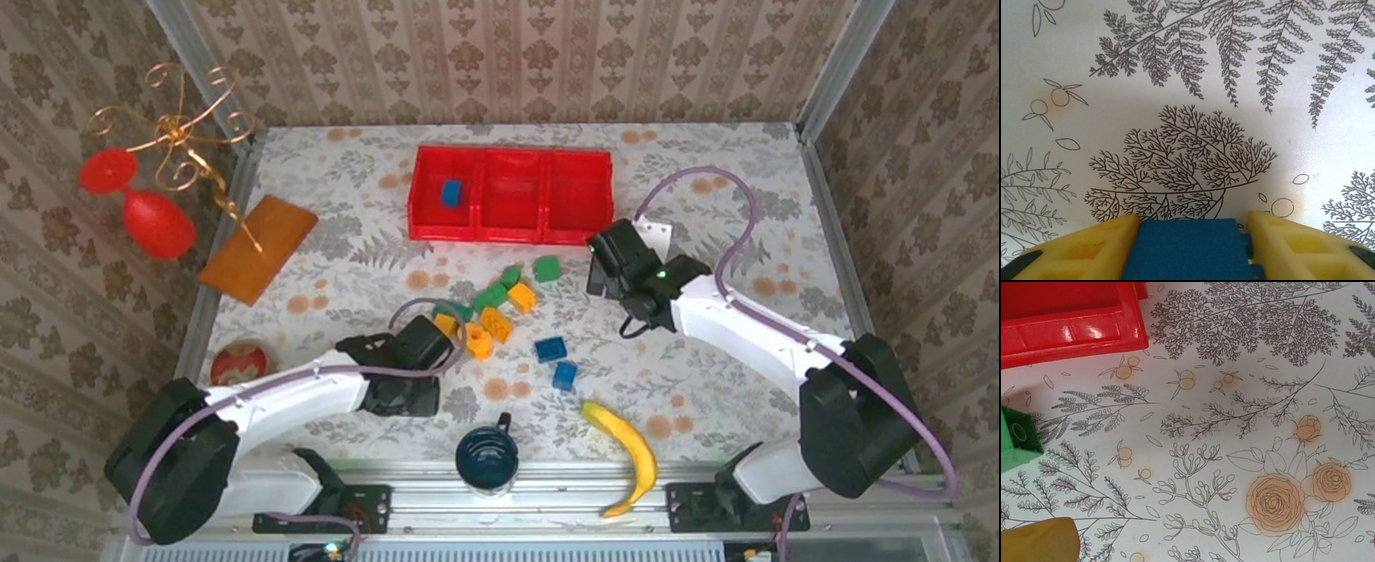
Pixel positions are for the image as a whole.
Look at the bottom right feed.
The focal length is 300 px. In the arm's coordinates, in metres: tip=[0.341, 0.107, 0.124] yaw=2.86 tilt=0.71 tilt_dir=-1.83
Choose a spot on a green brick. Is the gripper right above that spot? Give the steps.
Green brick: at (1002, 439)
Where the gripper would land: (1229, 515)
Gap right in the image ≈ -0.134 m
Gap up in the image ≈ 0.047 m
Image right, in the arm's axes = (cos(yaw), sin(yaw)) = (cos(2.86), sin(2.86)) = (-0.961, 0.278)
Image up, in the arm's axes = (-sin(yaw), cos(yaw)) = (-0.278, -0.961)
Move = gap right × image right + gap up × image up = -0.134 × (-0.961, 0.278) + 0.047 × (-0.278, -0.961) = (0.116, -0.082) m
Goal = tip + move = (0.341, 0.107) + (0.116, -0.082) = (0.457, 0.025) m
Length of the move = √(0.116² + (-0.082)²) = 0.142 m
Lined up (within 0.02 m)? 0.142 ≥ 0.02, so no
